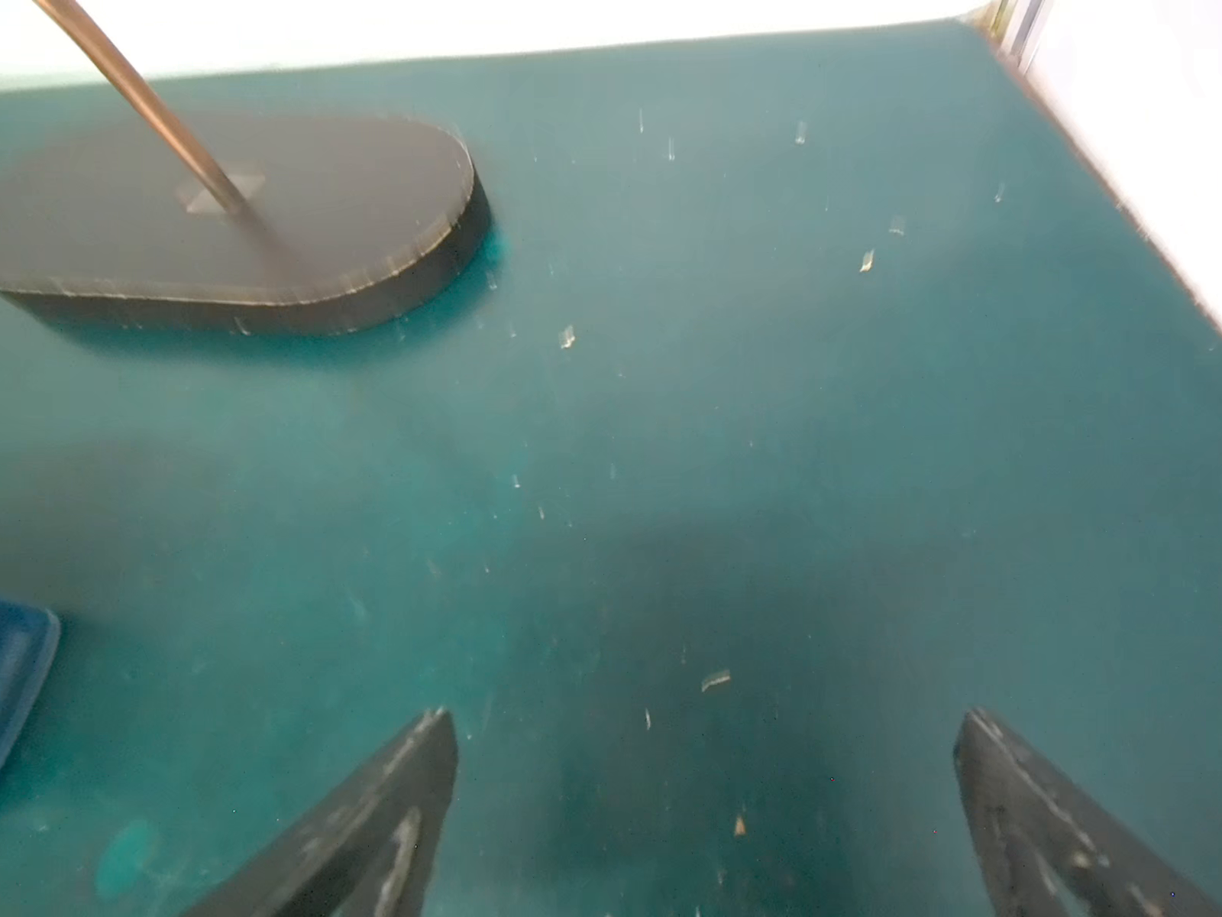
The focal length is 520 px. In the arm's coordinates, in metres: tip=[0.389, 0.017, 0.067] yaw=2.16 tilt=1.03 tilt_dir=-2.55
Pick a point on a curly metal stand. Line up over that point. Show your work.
Curly metal stand: at (224, 215)
Going straight down, the gripper lands at: (689, 767)
Gap right in the image ≈ -0.214 m
Gap up in the image ≈ 0.200 m
Image right, in the arm's axes = (cos(yaw), sin(yaw)) = (cos(2.16), sin(2.16)) = (-0.556, 0.831)
Image up, in the arm's axes = (-sin(yaw), cos(yaw)) = (-0.831, -0.556)
Move = gap right * image right + gap up * image up = -0.214 * (-0.556, 0.831) + 0.200 * (-0.831, -0.556) = (-0.047, -0.289) m
New position = tip + move = (0.389, 0.017) + (-0.047, -0.289) = (0.342, -0.272) m
Length of the move = sqrt((-0.047)^2 + (-0.289)^2) = 0.293 m
Lined up to begin with (within 0.02 m)? 0.293 >= 0.02, so no
